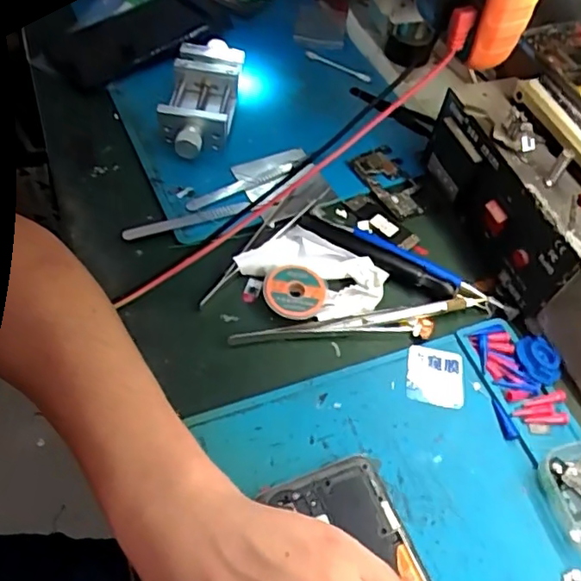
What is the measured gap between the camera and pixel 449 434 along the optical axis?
0.359 meters

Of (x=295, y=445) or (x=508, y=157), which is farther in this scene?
(x=508, y=157)

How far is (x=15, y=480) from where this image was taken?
3.417 ft

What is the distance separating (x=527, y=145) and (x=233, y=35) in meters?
0.342

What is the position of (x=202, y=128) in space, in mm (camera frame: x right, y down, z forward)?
(-72, -132, 468)

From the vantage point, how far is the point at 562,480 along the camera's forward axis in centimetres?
34.4

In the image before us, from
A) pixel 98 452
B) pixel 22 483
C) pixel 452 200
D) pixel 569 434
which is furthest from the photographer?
pixel 22 483

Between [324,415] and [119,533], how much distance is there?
142 mm

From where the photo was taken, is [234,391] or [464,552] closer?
[464,552]

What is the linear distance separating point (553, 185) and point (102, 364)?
0.978 ft

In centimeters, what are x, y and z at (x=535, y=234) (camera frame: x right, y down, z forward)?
(16.0, -3.7, 37.5)

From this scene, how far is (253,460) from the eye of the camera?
338 mm

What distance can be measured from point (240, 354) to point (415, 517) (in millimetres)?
146

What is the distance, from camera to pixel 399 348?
1.285 ft

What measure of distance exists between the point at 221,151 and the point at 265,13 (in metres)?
0.187

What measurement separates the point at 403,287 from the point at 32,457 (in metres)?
0.895

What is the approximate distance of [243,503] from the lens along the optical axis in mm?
271

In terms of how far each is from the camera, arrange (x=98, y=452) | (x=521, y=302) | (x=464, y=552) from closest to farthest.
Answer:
(x=98, y=452), (x=464, y=552), (x=521, y=302)

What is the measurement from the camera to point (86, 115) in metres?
0.495

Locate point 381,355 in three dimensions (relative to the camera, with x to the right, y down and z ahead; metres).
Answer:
(0.061, 0.044, 0.387)

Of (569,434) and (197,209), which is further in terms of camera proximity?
(197,209)

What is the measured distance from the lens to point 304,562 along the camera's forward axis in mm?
249

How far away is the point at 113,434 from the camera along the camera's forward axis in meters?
0.274
